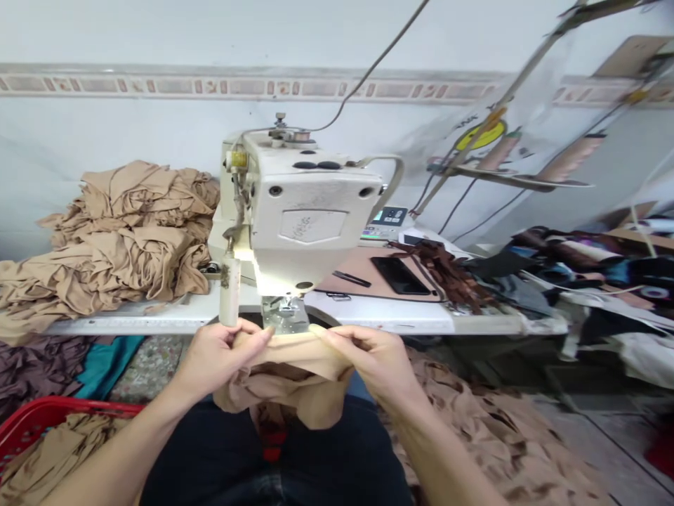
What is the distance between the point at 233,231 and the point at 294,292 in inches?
4.50

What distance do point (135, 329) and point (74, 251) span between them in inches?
10.63

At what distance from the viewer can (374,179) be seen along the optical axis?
6.40 inches

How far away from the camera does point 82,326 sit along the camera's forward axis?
0.967 ft

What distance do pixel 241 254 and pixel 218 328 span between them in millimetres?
131

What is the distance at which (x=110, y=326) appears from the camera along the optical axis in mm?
316

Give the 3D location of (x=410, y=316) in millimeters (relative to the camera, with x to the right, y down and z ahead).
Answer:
(142, 177, 559)

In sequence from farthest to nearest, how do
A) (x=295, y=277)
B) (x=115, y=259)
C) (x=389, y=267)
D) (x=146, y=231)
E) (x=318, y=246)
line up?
(x=389, y=267) > (x=146, y=231) > (x=115, y=259) > (x=295, y=277) > (x=318, y=246)

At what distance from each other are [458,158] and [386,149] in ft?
0.638

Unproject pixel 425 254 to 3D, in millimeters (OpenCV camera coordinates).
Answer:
(224, 5, 745)

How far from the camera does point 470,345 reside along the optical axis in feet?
4.712

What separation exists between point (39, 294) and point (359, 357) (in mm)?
522

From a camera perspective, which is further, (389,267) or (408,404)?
(389,267)

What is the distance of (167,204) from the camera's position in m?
0.477

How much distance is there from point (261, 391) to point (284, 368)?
0.068 metres

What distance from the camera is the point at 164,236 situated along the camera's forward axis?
0.427 metres

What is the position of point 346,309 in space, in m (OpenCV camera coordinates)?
(0.016, 0.165, 0.532)

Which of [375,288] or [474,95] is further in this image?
[474,95]

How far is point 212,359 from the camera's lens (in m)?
0.218

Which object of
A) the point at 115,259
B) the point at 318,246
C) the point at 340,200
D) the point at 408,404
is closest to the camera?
the point at 340,200

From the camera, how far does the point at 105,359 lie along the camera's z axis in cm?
72.2

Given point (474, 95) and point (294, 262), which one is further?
point (474, 95)

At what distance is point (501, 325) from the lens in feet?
2.048
